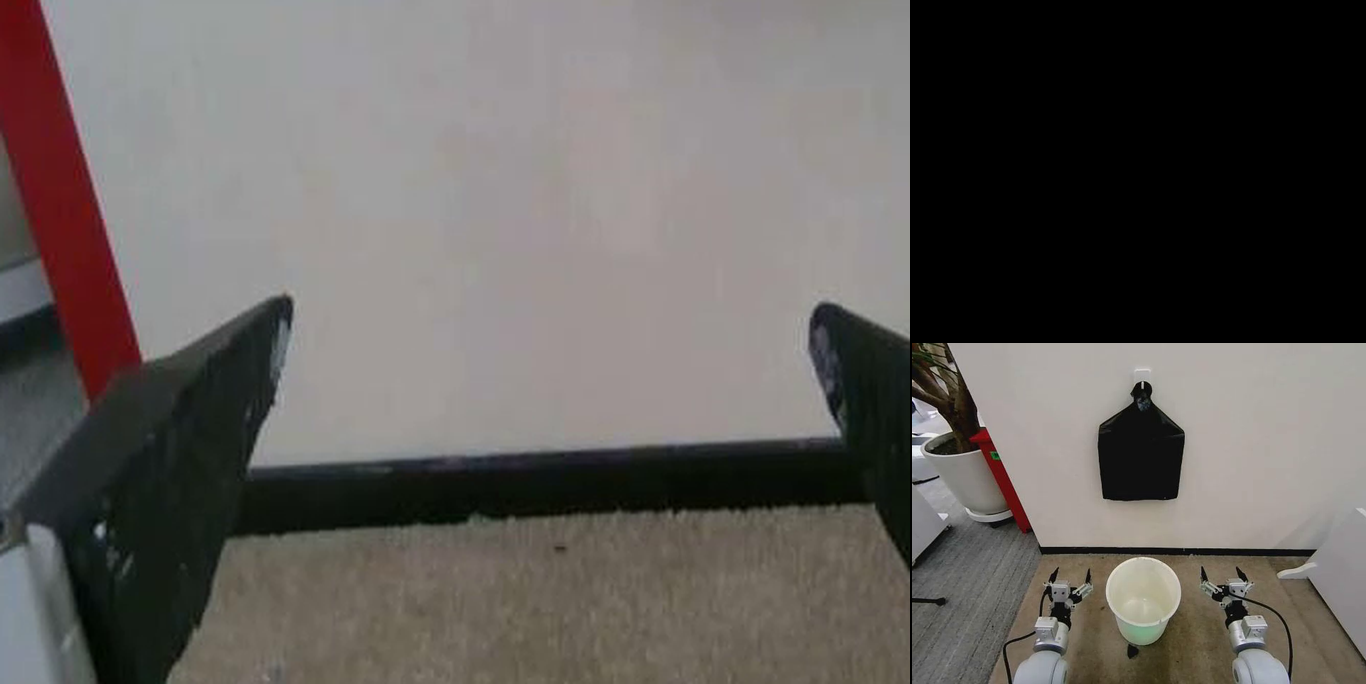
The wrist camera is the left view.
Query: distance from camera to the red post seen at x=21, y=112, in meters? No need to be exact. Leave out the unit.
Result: 0.63
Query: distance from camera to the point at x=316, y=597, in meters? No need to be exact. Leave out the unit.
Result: 0.56
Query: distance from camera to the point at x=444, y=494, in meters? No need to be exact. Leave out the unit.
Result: 0.58
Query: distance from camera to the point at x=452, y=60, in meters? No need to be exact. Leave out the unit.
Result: 0.44
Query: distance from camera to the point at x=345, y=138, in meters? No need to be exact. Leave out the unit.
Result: 0.47
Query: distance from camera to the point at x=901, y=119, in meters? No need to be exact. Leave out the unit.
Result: 0.43
